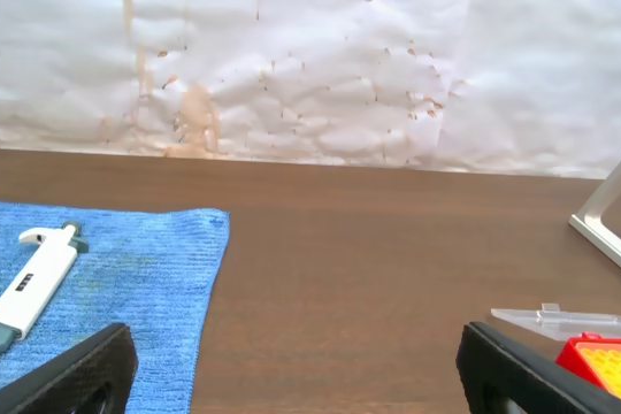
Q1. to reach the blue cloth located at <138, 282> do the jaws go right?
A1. No.

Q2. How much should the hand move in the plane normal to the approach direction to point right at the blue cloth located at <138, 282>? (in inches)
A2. Shift 6.0in to the left and 5.6in down.

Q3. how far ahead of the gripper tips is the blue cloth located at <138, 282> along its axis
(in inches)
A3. 7.8in along the approach axis.

